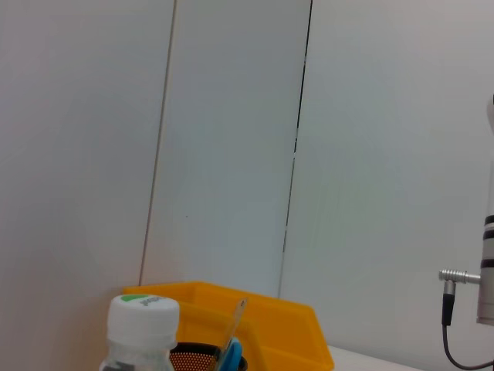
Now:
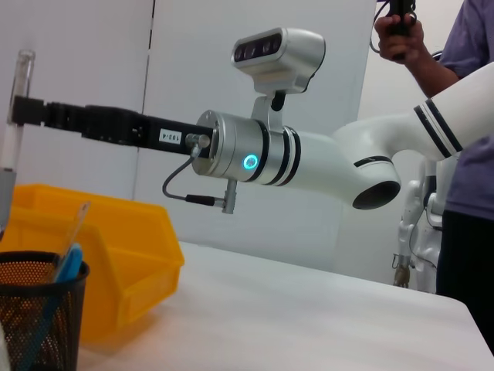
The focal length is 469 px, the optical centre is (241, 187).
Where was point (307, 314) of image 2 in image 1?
out of view
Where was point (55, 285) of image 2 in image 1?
out of view
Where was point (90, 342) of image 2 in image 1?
out of view
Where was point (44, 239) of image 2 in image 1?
[204, 333]
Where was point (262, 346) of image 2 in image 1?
out of view
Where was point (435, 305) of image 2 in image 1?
out of view
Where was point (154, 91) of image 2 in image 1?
[299, 193]
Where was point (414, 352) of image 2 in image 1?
out of view
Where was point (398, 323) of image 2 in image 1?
out of view
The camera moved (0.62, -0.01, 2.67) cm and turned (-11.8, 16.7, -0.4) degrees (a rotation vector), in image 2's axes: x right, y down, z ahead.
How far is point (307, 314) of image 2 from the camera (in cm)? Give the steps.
In image 1: out of view, so can't triangulate
Estimated depth ≈ 61.1 cm
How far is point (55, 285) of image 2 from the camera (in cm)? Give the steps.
In image 1: out of view, so can't triangulate
Estimated depth ≈ 32.3 cm
